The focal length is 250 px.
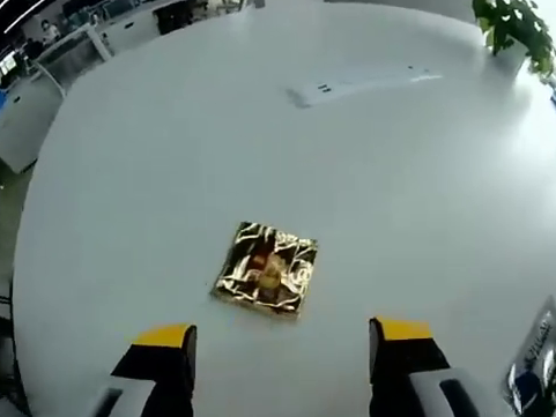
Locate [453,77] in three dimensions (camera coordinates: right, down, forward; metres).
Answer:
(0.338, -0.248, 0.326)

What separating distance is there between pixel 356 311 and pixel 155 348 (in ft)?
0.417

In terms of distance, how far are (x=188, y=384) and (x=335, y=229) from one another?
0.147 metres

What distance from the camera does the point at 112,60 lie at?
1.669 feet

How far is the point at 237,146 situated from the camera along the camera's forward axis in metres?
0.239

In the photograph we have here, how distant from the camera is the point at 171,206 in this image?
0.676 feet

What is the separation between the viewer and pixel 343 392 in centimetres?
12.1

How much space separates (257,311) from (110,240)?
0.154 metres

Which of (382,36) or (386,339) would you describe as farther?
(382,36)

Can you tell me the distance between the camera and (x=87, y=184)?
235 mm

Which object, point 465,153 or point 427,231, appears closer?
point 427,231

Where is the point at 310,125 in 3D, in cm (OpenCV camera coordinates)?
(3.5, -8.9, 24.9)

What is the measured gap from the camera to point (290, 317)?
0.496 ft

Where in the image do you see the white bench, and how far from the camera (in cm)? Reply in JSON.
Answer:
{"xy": [355, 200], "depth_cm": 19.6}

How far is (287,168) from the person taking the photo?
219 mm

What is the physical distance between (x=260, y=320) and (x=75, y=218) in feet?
0.770

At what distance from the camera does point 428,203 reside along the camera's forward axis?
0.189 meters

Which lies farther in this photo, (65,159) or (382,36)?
(382,36)
